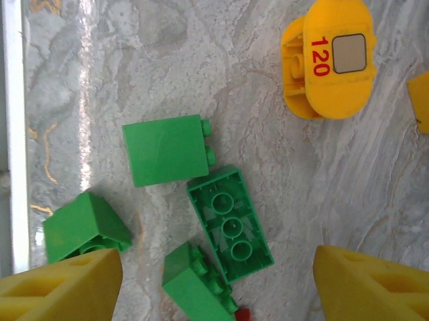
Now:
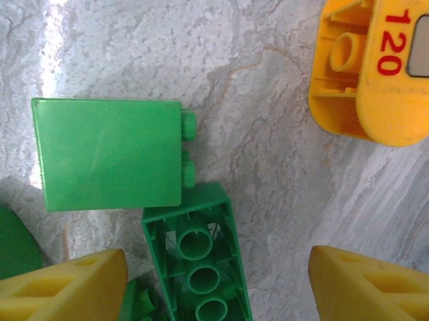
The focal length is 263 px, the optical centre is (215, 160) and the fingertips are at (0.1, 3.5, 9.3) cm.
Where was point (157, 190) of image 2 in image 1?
[194, 167]
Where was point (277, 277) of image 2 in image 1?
[289, 231]
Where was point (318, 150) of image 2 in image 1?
[299, 133]
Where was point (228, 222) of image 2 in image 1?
[241, 184]
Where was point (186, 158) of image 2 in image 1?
[207, 148]
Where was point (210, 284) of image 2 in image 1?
[237, 231]
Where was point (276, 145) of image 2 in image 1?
[268, 134]
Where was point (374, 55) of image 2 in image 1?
[310, 66]
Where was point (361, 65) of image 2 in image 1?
[304, 73]
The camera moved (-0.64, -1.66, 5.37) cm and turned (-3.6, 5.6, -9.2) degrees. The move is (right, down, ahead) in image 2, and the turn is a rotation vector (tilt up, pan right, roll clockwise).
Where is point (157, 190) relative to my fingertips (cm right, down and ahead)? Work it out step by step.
In image 1: (194, 167)
Lens distortion: small
With the camera's turn undone = (194, 167) rotated by (3.6, -5.6, 9.2) degrees = (168, 145)
Shift in y = 145 - 190 = -45 px
Pixels from centre = 145 - 160 = -15 px
Depth = (focal length * move down - pixels from centre * move ahead) / shift = (263 * (-1.66) - (-15) * 5.37) / (-45) = (-436.58 - (-80.55)) / (-45) = -356.03 / (-45) = 7.9 cm
Right of the camera = (x - centre x) * depth / focal length = (157 - 215) * 7.9 / 263 = -1.7 cm
Down from the camera = (y - centre y) * depth / focal length = (190 - 160) * 7.9 / 263 = 0.9 cm
Offset = (right, down, depth) - fingertips = (-1.7, 0.9, 7.9) - (0.1, 3.5, 9.3) = (-1.8, -2.6, -1.4) cm
Between the fingers? no
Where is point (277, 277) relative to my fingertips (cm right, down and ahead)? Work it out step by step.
In image 1: (289, 231)
Lens distortion: small
With the camera's turn undone = (289, 231) rotated by (3.6, -5.6, 9.2) degrees = (251, 221)
Shift in y = 221 - 277 = -56 px
Pixels from centre = 221 - 160 = 61 px
Depth = (focal length * move down - pixels from centre * move ahead) / shift = (263 * (-1.66) - 61 * 5.37) / (-56) = (-436.58 - 327.57) / (-56) = -764.15 / (-56) = 13.6 cm
Right of the camera = (x - centre x) * depth / focal length = (277 - 215) * 13.6 / 263 = 3.2 cm
Down from the camera = (y - centre y) * depth / focal length = (277 - 160) * 13.6 / 263 = 6.1 cm
Offset = (right, down, depth) - fingertips = (3.2, 6.1, 13.6) - (0.1, 3.5, 9.3) = (3.1, 2.6, 4.3) cm
Between the fingers? no
